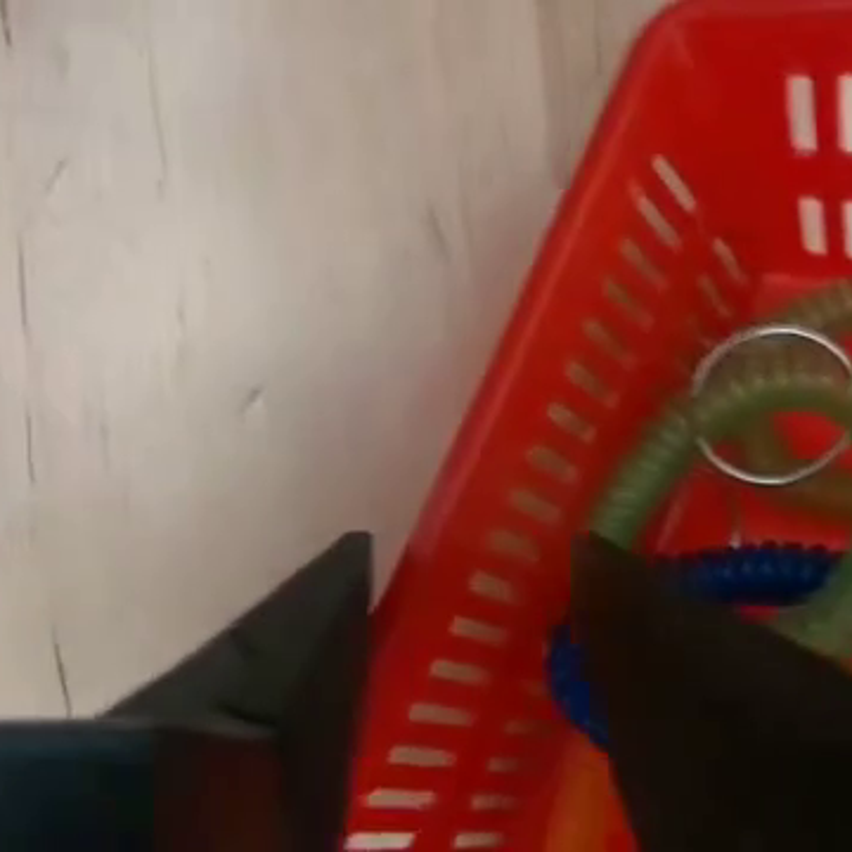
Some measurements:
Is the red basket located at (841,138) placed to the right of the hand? Yes.
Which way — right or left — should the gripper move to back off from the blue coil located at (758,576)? Left.
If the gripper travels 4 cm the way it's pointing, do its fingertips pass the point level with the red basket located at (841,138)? Yes.
